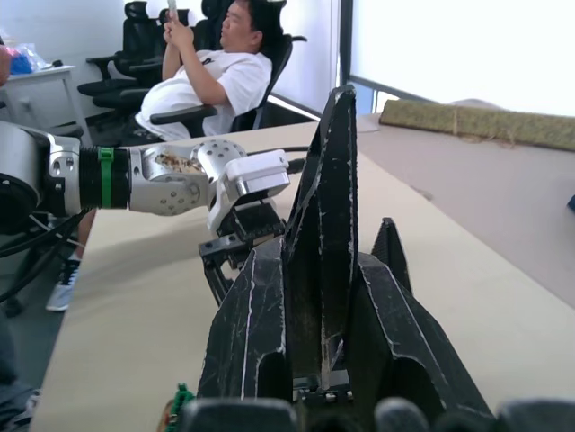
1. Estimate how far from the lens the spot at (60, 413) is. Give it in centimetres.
22.0 centimetres
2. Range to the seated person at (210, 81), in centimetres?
120.7 centimetres
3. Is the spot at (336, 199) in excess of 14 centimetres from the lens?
no
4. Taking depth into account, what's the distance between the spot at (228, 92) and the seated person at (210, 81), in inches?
2.8 inches
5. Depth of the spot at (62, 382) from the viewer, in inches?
9.4 inches
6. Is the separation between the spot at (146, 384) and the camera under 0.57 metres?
yes
